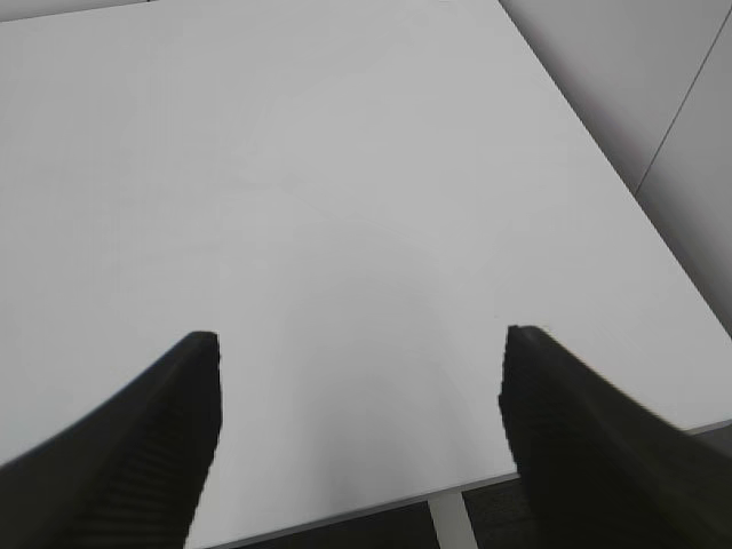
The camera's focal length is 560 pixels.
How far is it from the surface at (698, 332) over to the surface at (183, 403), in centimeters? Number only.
38.2
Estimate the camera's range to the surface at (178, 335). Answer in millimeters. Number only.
382
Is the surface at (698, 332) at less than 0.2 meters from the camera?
no
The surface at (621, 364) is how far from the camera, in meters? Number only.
0.367
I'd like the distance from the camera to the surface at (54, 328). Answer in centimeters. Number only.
38.5
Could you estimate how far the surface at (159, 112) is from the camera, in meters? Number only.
0.522
